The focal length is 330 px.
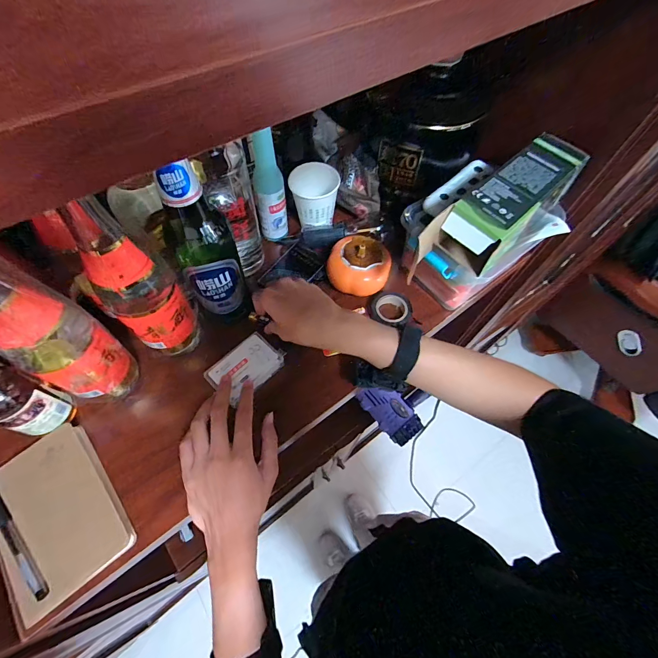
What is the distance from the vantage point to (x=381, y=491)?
150.1cm

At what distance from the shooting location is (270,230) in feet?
1.673

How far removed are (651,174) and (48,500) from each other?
46.18 inches

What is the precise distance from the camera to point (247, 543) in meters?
0.332

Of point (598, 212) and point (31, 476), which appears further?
point (598, 212)

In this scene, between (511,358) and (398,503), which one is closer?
(398,503)

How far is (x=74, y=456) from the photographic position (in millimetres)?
353

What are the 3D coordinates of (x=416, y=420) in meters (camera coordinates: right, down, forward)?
(0.196, 0.205, 0.736)

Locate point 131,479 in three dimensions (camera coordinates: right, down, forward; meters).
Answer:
(-0.221, 0.169, 0.369)

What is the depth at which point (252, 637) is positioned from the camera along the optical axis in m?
0.307

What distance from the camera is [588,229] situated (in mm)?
827

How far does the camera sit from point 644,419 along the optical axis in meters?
1.510

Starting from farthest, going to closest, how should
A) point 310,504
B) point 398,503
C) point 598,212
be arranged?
point 310,504 → point 398,503 → point 598,212

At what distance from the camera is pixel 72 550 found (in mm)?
326

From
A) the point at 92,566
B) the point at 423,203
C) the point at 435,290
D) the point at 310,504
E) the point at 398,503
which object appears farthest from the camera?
the point at 310,504

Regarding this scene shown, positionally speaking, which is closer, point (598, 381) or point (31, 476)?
point (31, 476)

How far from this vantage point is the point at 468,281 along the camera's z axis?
1.369 feet

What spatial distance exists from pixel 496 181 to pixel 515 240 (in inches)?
2.91

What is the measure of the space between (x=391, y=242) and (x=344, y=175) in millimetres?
126

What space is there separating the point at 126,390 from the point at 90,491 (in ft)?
0.357

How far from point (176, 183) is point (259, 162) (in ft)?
0.624

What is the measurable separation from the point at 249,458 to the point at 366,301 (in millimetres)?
268

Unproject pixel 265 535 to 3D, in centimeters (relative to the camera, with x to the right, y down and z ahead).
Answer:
(-27.4, 88.9, 142.0)
